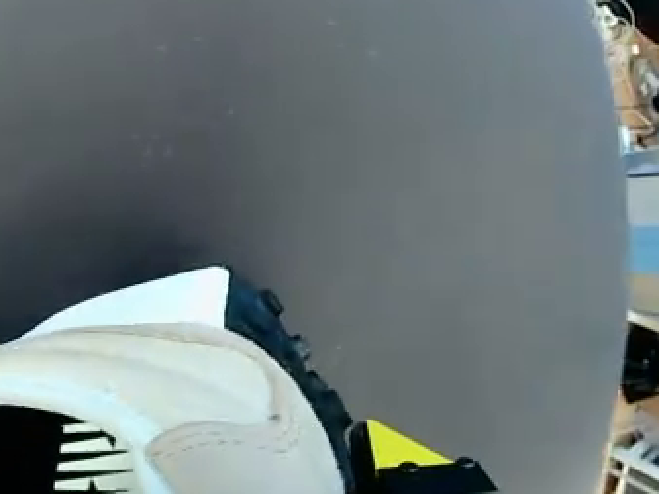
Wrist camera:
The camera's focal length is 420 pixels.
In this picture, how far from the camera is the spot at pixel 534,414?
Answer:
26.2 cm
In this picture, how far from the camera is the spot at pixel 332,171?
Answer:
20.8 cm
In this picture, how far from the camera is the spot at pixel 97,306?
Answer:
11.0 cm
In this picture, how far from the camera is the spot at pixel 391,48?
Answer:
21.4 cm
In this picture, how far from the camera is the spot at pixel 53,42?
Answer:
16.0 cm
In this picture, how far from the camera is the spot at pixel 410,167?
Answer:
22.1 cm
